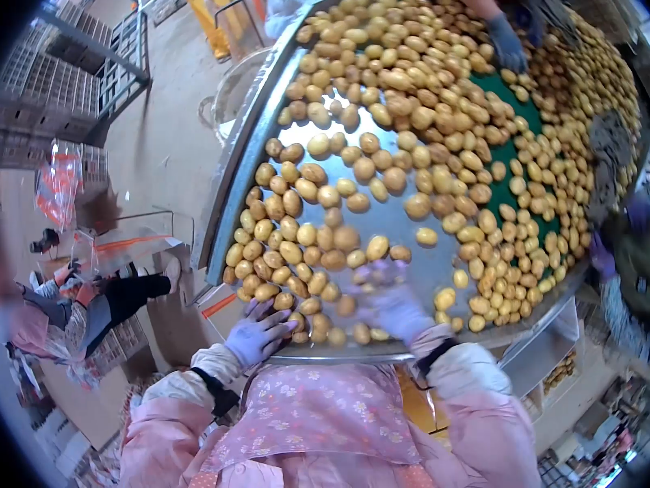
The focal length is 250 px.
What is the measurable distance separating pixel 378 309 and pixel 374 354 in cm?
10.1

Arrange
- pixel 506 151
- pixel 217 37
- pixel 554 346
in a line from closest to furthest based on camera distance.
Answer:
pixel 506 151
pixel 554 346
pixel 217 37

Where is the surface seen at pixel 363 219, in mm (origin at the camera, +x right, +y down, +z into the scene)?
(82, -52, 532)

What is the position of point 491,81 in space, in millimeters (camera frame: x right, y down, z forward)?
(414, -413, 425)

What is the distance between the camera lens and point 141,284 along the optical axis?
4.153 feet

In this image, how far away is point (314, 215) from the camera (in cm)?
53.3

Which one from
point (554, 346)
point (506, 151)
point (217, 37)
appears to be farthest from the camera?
point (217, 37)

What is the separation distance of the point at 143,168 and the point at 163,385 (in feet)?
4.976

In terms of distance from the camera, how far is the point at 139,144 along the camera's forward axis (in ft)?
4.083

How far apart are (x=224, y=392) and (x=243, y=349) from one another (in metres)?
0.105

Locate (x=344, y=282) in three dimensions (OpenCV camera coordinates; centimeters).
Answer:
(4.2, 8.5, 54.9)

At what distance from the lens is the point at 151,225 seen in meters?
1.260

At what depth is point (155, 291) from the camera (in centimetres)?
128.2

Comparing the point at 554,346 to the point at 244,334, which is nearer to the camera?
the point at 244,334

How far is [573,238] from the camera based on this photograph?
42.5cm

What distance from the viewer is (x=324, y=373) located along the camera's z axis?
0.375 meters

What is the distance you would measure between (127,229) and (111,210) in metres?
0.219

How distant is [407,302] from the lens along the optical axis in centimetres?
47.1

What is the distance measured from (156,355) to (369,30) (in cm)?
206.4

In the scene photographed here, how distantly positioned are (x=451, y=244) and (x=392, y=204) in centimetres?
16.1

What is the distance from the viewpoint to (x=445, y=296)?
0.495 metres

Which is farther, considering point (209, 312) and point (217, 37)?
point (217, 37)
